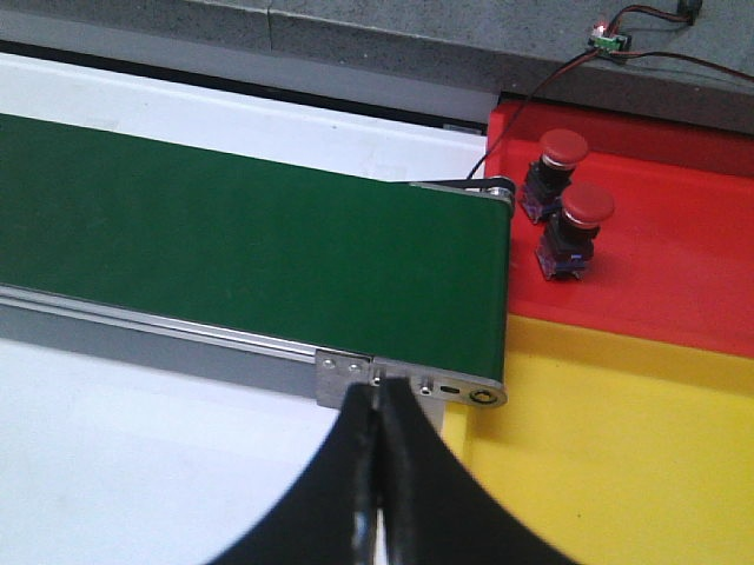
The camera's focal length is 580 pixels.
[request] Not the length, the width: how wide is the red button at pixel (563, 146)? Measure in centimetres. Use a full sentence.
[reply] From the image, the width of the red button at pixel (563, 146) is estimated at 3.5 centimetres.
